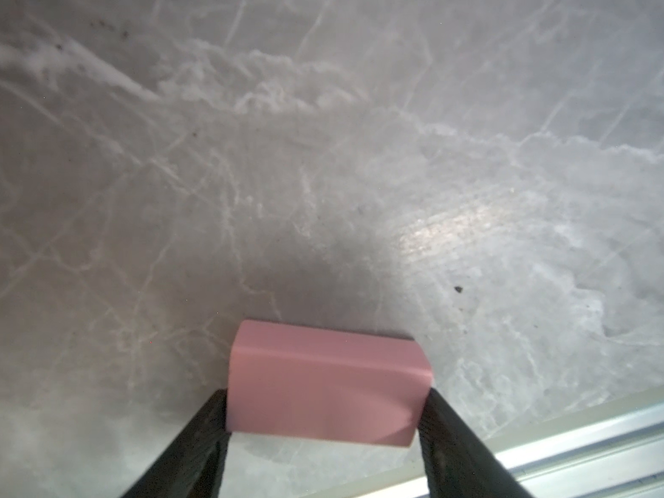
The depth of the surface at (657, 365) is 11.2 centimetres.
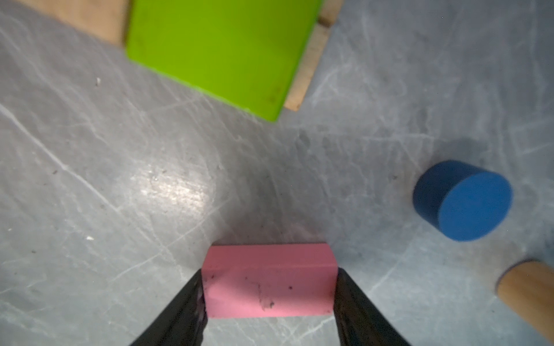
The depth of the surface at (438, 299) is 11.4 centimetres.
